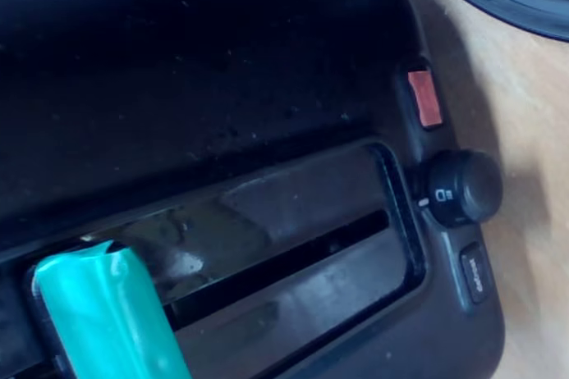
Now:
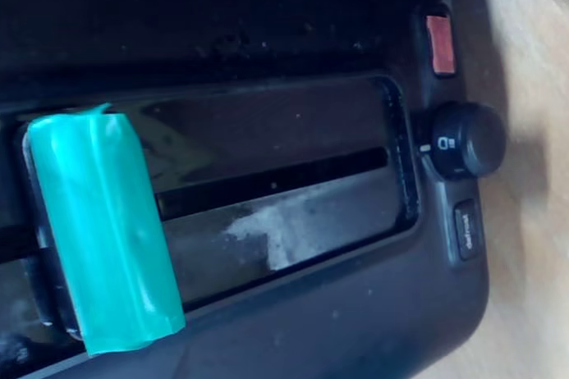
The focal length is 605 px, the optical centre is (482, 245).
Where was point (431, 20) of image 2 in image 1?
[412, 76]
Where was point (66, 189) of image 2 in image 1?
[82, 328]
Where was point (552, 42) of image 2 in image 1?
[534, 76]
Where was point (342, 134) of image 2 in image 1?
[341, 205]
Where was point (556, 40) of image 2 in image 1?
[537, 74]
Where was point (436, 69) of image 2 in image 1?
[424, 123]
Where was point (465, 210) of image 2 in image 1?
[470, 254]
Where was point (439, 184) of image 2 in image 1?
[442, 233]
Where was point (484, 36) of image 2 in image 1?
[466, 77]
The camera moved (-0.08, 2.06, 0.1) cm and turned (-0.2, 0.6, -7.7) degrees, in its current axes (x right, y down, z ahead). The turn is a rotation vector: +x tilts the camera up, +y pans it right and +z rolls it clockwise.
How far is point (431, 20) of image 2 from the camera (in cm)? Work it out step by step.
In image 1: (412, 76)
Lens distortion: small
Corrected for the turn = (412, 76) rotated by (0.2, -0.6, 7.7) degrees = (429, 65)
Disparity in y = 65 - 20 = 45 px
Pixels from centre = 65 - 245 = -180 px
Depth = (focal length * move down - pixels from centre * move ahead) / disparity = (605 * 2.06 - (-180) * 0.1) / 45 = (1246.3 - (-18)) / 45 = 1264.3 / 45 = 28.1 cm
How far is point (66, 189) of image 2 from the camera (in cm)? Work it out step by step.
In image 1: (82, 328)
Lens distortion: small
Corrected for the turn = (82, 328) rotated by (0.2, -0.6, 7.7) degrees = (66, 271)
Disparity in y = 271 - 189 = 82 px
Pixels from centre = 271 - 245 = 26 px
Depth = (focal length * move down - pixels from centre * move ahead) / disparity = (605 * 2.06 - 26 * 0.1) / 82 = (1246.3 - 2.6) / 82 = 1243.7 / 82 = 15.2 cm
